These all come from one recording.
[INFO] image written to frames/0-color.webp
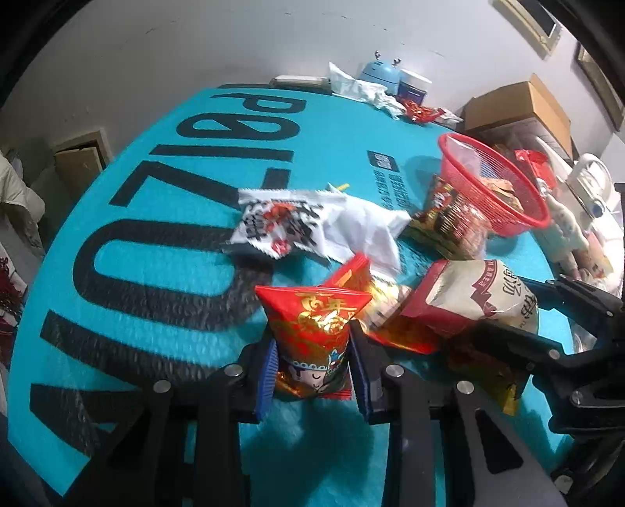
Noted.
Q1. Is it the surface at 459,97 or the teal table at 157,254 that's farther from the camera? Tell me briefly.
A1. The surface at 459,97 is further away.

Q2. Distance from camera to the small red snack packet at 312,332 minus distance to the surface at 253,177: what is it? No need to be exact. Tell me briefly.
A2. About -0.12 meters.

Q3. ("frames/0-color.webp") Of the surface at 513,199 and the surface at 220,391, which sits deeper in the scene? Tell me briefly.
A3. The surface at 513,199 is further.

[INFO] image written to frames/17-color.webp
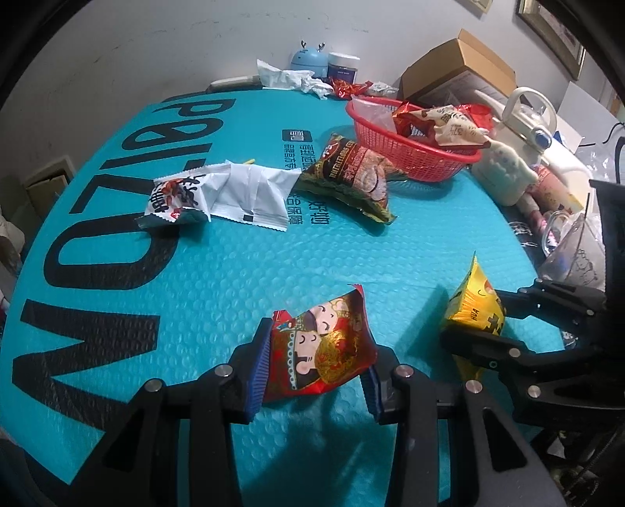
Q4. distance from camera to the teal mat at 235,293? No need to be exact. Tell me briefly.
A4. 0.15 meters, roughly.

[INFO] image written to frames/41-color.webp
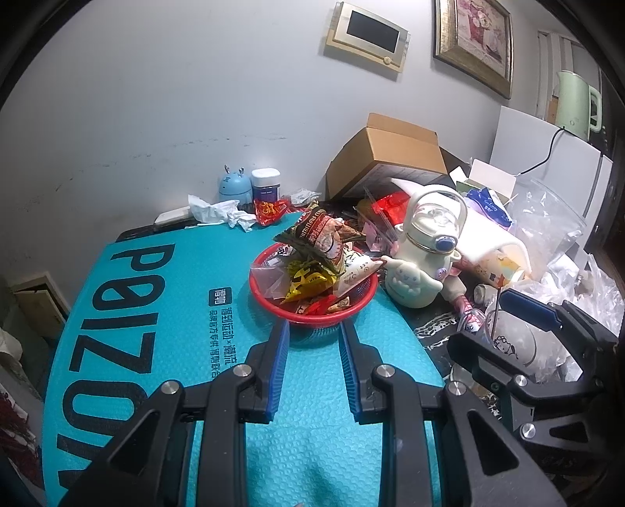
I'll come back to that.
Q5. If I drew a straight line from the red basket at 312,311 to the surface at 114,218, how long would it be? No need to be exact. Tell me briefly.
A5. That's roughly 0.63 meters.

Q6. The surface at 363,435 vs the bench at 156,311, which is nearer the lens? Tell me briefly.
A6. The surface at 363,435 is closest.

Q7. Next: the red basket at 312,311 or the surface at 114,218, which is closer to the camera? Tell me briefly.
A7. The red basket at 312,311 is in front.

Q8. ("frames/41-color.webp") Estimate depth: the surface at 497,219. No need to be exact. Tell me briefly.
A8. The depth is 0.38 meters.

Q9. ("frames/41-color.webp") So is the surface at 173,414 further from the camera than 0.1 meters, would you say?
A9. Nope.

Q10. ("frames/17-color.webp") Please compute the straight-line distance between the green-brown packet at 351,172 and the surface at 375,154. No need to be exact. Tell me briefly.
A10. Estimated: 0.03 meters.

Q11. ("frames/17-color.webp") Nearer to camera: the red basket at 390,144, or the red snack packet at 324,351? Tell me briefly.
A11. It looks like the red snack packet is nearer.

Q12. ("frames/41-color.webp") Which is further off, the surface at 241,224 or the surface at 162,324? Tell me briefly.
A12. the surface at 241,224

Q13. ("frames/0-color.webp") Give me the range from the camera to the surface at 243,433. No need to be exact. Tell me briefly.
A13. Roughly 0.10 meters from the viewpoint.

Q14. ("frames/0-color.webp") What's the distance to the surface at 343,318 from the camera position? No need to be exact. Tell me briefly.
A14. I'd say 0.10 meters.

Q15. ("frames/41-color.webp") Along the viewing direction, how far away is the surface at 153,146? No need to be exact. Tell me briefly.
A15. It's about 0.44 meters away.

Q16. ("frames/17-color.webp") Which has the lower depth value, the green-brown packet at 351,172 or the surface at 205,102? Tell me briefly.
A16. It's the green-brown packet at 351,172.

